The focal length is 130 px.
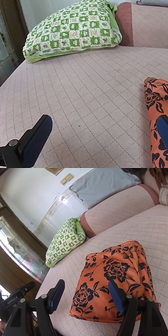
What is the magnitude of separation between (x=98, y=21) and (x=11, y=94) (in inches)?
20.26

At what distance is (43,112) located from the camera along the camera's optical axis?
383 millimetres

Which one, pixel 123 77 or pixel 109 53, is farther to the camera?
pixel 109 53

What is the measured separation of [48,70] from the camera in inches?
22.49

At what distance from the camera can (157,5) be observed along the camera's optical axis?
1.900 feet

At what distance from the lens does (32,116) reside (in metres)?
0.379

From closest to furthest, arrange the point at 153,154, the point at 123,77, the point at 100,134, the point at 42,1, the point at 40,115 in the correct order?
the point at 153,154 → the point at 100,134 → the point at 40,115 → the point at 123,77 → the point at 42,1

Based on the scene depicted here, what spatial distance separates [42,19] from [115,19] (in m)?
0.750

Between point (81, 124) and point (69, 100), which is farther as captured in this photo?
point (69, 100)

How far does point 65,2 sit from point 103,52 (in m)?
0.655

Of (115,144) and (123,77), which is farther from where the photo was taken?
(123,77)

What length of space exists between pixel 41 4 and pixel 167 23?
3.407 feet

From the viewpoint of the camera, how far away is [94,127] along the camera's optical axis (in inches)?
12.26

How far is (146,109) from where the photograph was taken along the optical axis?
1.047ft

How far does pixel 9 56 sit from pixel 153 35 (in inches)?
42.24

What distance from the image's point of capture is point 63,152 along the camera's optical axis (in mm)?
272

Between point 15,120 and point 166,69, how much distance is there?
0.592m

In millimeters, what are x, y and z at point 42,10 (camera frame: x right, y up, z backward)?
(-409, 666, -1008)

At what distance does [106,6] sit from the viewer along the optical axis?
0.646m

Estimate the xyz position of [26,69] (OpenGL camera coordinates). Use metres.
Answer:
(-0.304, 0.072, -0.626)

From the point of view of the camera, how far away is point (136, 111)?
322 mm

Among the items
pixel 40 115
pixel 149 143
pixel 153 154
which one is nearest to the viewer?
pixel 153 154

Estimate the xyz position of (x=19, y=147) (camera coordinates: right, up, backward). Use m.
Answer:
(-0.044, -0.042, -0.069)
